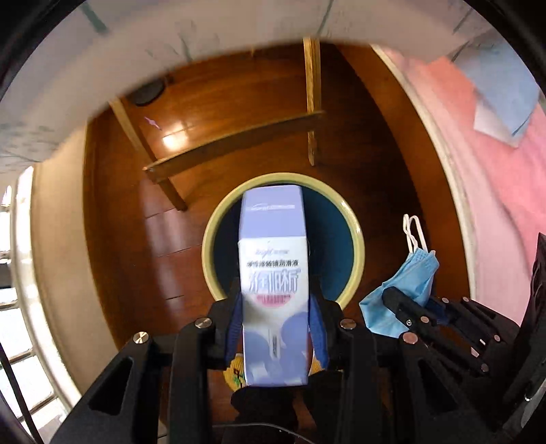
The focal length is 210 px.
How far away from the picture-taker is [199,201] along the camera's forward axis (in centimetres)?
53.9

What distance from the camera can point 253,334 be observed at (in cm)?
9.7

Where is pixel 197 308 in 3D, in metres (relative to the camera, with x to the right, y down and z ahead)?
(-0.205, 0.211, 0.524)

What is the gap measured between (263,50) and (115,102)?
2.062 feet

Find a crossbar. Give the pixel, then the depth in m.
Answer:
(232,143), 0.399 m

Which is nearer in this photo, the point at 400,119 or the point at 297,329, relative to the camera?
the point at 297,329

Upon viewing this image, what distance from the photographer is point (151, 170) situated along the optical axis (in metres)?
0.37

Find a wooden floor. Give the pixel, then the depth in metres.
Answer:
(239, 102), 0.555 metres

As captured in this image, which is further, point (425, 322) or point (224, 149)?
point (224, 149)

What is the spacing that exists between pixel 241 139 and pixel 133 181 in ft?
1.27

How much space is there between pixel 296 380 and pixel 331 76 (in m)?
0.82

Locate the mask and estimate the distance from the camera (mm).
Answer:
(406, 290), 131 mm

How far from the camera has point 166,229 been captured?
20.91 inches

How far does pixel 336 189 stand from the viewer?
55.1 cm

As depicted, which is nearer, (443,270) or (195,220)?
(443,270)

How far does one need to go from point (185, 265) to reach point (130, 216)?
23.4 cm

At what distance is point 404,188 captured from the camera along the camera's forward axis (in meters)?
0.56

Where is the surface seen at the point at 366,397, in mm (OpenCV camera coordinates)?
(27, 47, 41)

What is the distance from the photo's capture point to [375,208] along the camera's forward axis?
0.55m

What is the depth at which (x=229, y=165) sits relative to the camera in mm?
545

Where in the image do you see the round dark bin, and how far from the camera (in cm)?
[355,235], 29.9 cm
